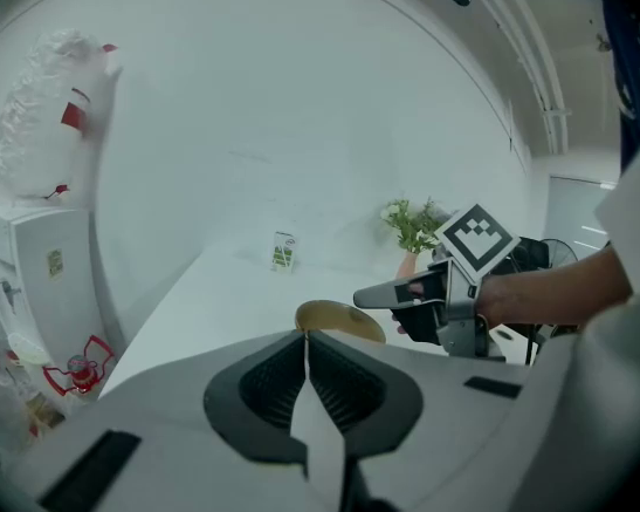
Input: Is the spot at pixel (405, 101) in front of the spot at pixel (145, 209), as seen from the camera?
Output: no
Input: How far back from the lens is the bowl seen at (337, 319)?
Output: around 24.3 centimeters
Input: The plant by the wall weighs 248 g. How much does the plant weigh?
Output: 248 g
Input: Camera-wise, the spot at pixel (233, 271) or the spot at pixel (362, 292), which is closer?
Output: the spot at pixel (362, 292)
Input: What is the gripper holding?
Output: The near gripper's jaws are closed around what looks like a thin, pale, pointed object.
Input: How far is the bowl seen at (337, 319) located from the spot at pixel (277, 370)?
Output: around 17.3 centimeters
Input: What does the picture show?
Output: A wide-angle view from a gripper shows a white table with a yellowish round object, a small card and a plant by a white wall, while a person's arm reaches in from the right with another gripper bearing a black-and-white marker.
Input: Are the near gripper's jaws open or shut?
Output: The near gripper's jaws are shut or nearly shut.
